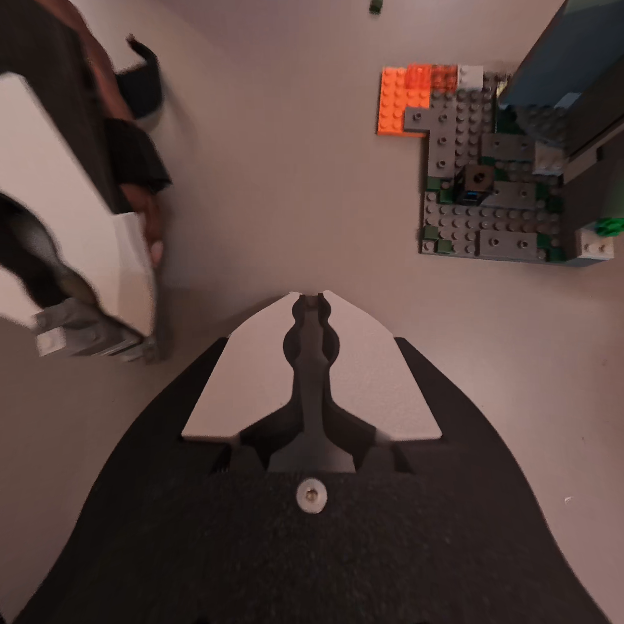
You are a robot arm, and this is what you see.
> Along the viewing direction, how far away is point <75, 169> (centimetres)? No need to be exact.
That's 9 cm.
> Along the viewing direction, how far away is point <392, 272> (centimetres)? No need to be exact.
That's 16 cm.
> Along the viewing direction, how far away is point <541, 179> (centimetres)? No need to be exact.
That's 16 cm.
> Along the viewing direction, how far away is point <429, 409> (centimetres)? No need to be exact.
That's 7 cm.
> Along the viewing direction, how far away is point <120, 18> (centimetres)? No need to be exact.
That's 20 cm.
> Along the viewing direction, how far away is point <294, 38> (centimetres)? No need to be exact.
That's 19 cm.
